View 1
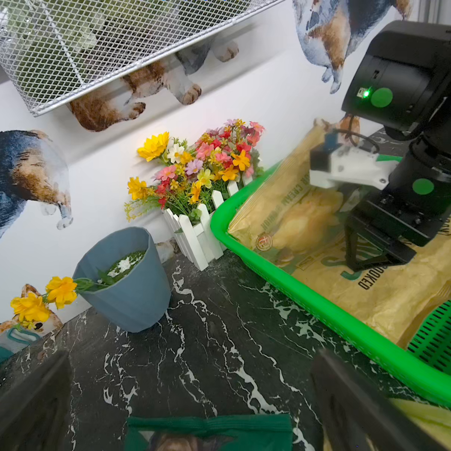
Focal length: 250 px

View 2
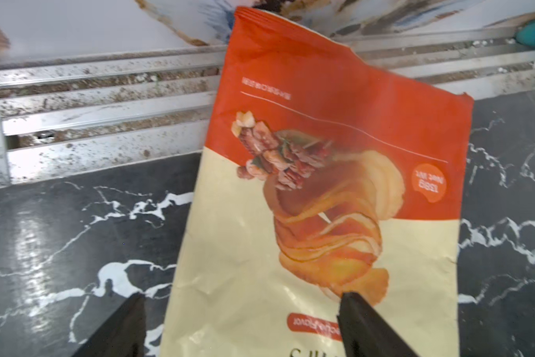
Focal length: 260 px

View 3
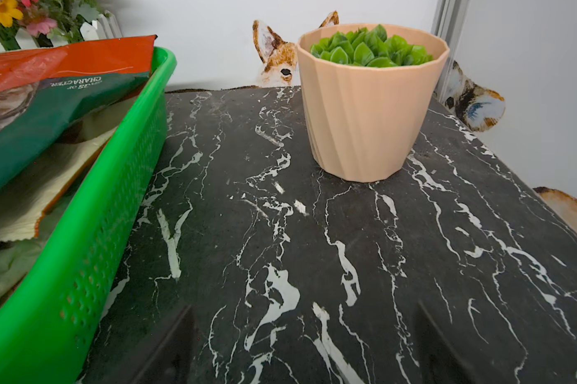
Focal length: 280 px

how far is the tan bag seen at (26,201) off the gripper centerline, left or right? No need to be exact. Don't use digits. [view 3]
Six inches to the left
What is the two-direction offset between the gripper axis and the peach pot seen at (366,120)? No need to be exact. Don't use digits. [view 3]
Two inches to the right, zero inches up
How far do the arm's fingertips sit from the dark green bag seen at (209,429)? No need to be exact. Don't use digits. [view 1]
Nine inches
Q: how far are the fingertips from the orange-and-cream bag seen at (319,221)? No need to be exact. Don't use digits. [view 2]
Three inches
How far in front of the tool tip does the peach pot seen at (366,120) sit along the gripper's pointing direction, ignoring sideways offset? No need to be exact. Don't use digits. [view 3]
Six inches
